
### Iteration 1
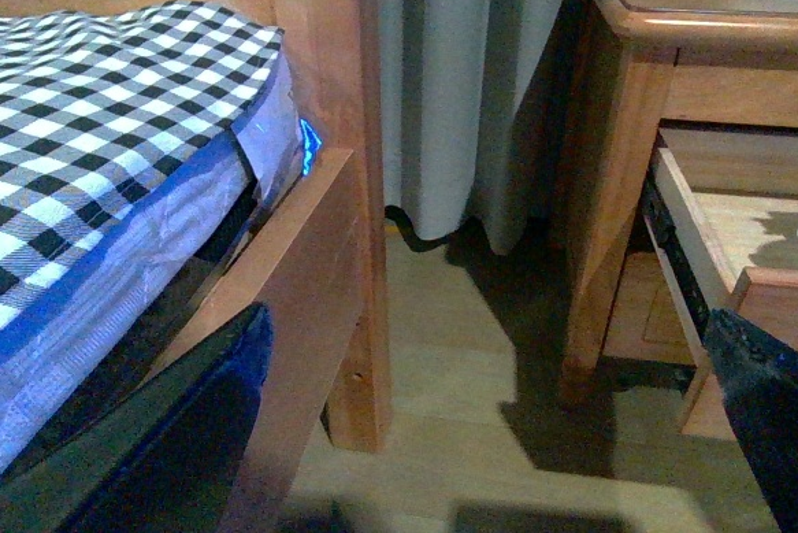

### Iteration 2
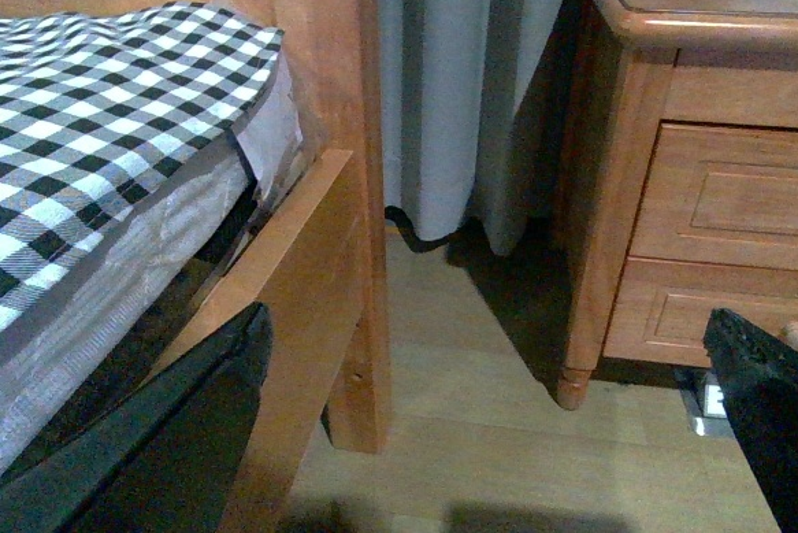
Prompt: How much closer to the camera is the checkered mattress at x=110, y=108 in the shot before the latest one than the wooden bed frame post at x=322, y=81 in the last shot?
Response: 14.0 centimeters

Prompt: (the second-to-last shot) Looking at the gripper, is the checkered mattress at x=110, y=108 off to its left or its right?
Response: left

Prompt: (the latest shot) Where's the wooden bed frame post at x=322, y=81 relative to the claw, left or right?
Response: left

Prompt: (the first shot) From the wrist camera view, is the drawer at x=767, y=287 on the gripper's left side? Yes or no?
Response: no

